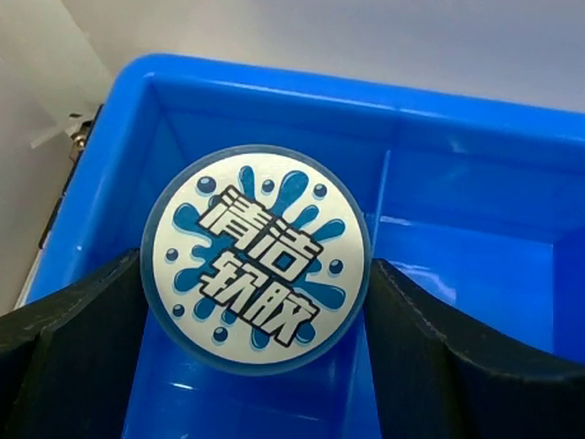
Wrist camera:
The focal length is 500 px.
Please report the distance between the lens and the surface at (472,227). 215 mm
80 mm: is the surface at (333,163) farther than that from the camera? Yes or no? Yes
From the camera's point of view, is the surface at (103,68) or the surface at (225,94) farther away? The surface at (103,68)
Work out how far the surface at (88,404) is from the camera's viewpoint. 84 mm
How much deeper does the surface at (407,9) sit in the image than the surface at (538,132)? 33 mm
